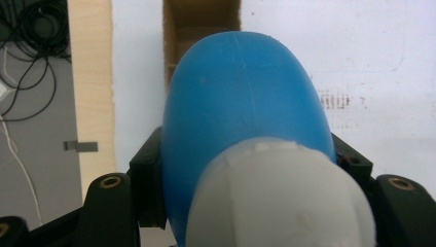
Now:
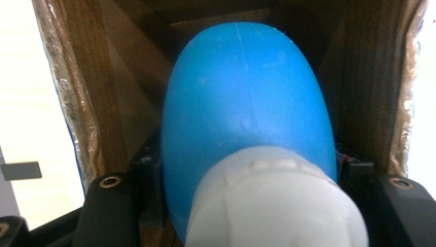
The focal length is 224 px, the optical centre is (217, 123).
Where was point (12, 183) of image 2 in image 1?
[80, 154]
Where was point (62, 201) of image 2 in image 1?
[108, 166]
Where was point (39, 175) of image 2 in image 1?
[96, 150]
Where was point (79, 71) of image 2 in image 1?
[166, 92]
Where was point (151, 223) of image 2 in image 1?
on the gripper
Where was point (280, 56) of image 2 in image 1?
moved
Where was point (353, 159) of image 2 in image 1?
on the gripper
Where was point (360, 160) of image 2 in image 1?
on the gripper
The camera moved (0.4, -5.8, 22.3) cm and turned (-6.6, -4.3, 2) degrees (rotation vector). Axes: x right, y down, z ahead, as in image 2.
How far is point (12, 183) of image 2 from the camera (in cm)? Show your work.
In image 1: (80, 154)
Lens distortion: small
Without the rotation = (80, 154) rotated by (6.6, 4.3, -2) degrees = (104, 131)
Disparity in x = 104 - 12 = 92 px
Pixels from centre = 104 - 217 = -113 px
Depth = (focal length * move right - pixels from centre * move ahead) / disparity = (224 * 0.4 - (-113) * 22.3) / 92 = (89.6 - (-2519.9)) / 92 = 2609.5 / 92 = 28.4 cm
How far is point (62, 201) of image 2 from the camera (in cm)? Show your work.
In image 1: (108, 166)
Lens distortion: small
Without the rotation = (108, 166) rotated by (6.6, 4.3, -2) degrees = (131, 142)
Disparity in x = 131 - 62 = 69 px
Pixels from centre = 131 - 217 = -86 px
Depth = (focal length * move right - pixels from centre * move ahead) / disparity = (224 * 0.4 - (-86) * 22.3) / 69 = (89.6 - (-1917.8)) / 69 = 2007.4 / 69 = 29.1 cm
